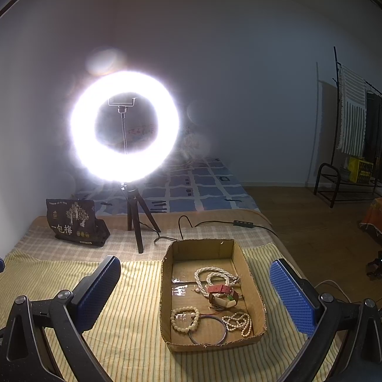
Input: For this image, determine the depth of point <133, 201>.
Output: Maybe 486mm.
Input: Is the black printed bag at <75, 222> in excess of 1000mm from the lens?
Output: Nope.
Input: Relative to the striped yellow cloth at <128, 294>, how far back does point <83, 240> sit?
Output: Point <83, 240> is 139mm farther back.
